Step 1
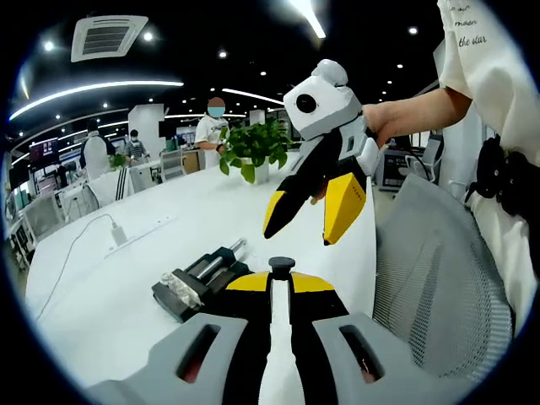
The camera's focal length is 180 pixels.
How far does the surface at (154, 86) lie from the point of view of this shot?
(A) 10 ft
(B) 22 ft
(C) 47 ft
(A)
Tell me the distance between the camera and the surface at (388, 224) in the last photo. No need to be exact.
1 ft.
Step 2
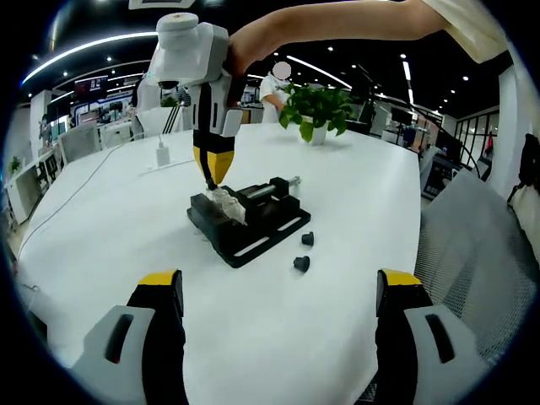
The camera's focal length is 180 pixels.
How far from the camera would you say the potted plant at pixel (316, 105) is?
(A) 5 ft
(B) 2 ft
(B)
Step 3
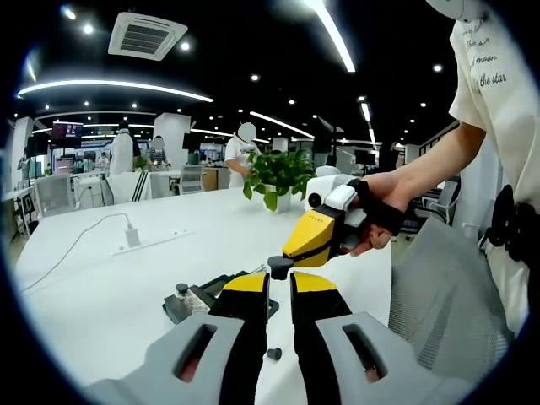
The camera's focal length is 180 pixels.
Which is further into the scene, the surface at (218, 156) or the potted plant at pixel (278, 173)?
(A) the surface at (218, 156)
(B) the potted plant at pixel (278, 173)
(A)
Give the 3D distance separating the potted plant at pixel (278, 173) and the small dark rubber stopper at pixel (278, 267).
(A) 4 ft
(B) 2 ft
(B)
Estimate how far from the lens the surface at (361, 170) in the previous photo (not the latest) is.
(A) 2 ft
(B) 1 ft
(A)
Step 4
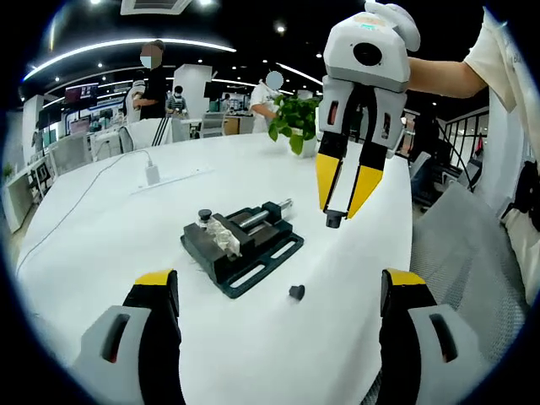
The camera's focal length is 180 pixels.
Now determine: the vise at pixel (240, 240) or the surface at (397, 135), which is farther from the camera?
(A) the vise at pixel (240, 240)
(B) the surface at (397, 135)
(A)
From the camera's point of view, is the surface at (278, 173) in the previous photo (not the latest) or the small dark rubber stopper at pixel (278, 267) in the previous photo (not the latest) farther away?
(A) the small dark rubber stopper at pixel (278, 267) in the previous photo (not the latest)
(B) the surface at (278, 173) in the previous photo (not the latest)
(B)
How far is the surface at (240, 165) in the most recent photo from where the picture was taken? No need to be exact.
2 ft.
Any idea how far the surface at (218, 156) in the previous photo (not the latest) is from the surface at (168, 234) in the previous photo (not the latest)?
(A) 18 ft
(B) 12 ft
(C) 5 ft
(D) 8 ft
(A)
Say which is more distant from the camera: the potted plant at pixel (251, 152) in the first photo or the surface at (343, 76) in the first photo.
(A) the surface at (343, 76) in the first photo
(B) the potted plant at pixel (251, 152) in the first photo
(B)
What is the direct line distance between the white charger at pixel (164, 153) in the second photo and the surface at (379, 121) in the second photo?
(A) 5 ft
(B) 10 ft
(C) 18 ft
(C)
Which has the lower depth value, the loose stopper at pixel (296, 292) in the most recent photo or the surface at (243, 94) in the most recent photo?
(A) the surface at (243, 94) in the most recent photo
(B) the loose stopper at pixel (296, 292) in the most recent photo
(B)
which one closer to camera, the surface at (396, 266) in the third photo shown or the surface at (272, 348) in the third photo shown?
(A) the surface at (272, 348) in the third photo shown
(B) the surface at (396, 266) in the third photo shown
(A)
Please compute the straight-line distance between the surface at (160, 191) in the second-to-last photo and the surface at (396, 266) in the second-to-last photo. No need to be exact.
4 ft.
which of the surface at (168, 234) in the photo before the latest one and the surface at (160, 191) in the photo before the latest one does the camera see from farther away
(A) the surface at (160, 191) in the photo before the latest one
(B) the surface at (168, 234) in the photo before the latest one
(A)
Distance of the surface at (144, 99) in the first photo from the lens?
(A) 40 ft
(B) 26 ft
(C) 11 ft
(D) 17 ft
(C)
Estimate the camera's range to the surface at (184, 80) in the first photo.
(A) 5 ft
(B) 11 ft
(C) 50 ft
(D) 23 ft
(B)
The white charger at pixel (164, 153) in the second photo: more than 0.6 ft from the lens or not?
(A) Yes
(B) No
(A)
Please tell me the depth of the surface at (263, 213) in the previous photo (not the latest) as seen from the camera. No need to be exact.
3 ft.
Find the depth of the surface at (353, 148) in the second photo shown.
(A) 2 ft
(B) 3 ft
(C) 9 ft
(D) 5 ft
(B)
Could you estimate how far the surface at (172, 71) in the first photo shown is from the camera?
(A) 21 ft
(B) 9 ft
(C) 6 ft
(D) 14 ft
(B)
